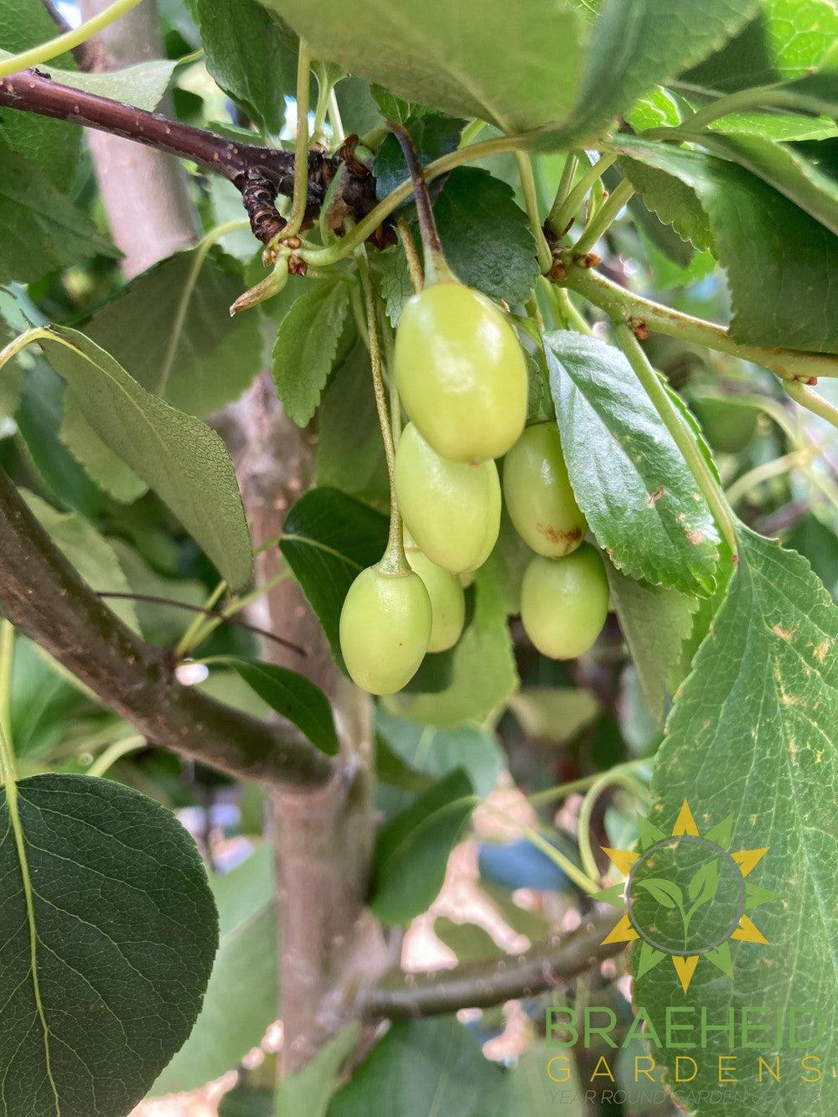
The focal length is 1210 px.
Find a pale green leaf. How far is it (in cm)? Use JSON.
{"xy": [629, 468], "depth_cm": 16.3}
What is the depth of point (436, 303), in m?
0.136
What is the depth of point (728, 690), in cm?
17.0
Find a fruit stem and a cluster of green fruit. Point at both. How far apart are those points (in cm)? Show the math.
Fruit stem: at (387, 433), depth ≈ 16.4 cm
Cluster of green fruit: at (468, 499), depth ≈ 15.0 cm
Offset in the image plane ≈ 1.4 cm
Depth offset = 16.4 − 15.0 = 1.4 cm
Straight-line distance = √(offset in the image plane² + depth offset²) = √(1.4² + 1.4²) = 2.0 cm
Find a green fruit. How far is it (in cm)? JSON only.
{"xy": [462, 372], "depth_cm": 13.4}
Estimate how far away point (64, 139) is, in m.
0.208
